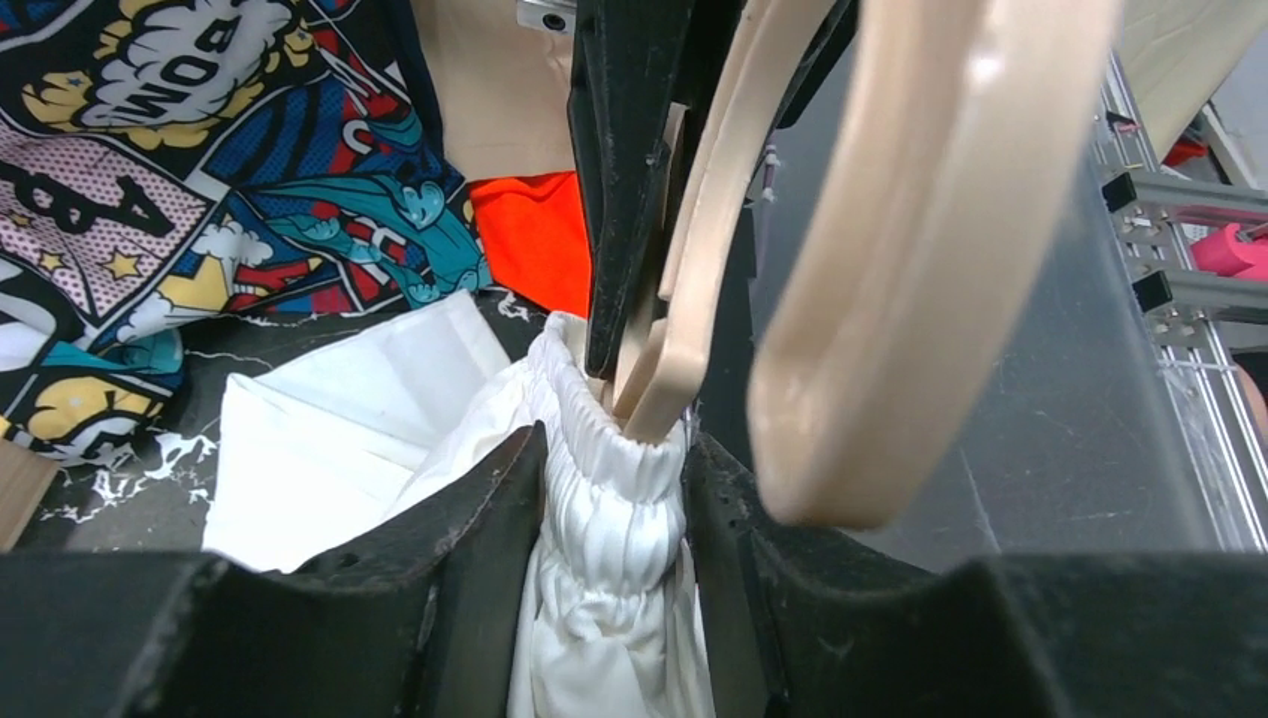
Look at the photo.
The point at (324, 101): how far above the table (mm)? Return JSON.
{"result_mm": 86}
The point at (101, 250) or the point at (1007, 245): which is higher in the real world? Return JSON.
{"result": "point at (1007, 245)"}
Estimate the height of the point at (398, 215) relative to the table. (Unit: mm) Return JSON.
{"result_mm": 26}
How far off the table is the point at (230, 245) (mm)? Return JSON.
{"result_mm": 39}
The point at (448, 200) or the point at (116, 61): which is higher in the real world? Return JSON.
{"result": "point at (116, 61)"}
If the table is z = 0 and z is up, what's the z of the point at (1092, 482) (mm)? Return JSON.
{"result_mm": 0}
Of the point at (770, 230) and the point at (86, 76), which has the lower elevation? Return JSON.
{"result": "point at (770, 230)"}
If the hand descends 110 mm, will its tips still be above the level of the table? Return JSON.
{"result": true}
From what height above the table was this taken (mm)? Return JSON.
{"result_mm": 415}
